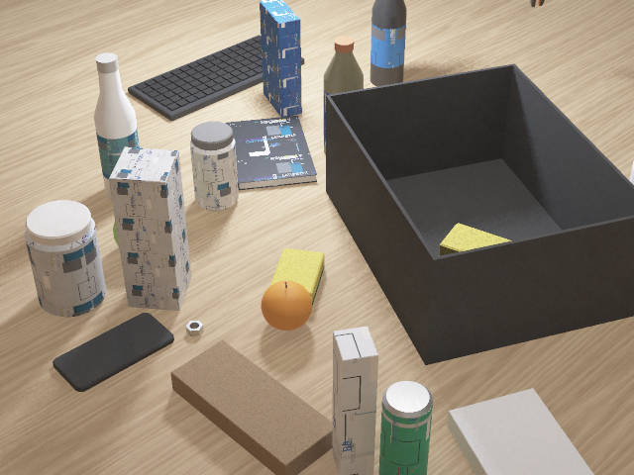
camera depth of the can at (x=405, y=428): 3.6 ft
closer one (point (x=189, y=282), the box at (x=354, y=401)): the box at (x=354, y=401)
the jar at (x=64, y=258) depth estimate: 4.4 ft
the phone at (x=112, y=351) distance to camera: 4.4 ft
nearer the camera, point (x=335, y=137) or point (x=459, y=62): point (x=335, y=137)
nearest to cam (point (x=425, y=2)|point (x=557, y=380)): point (x=557, y=380)
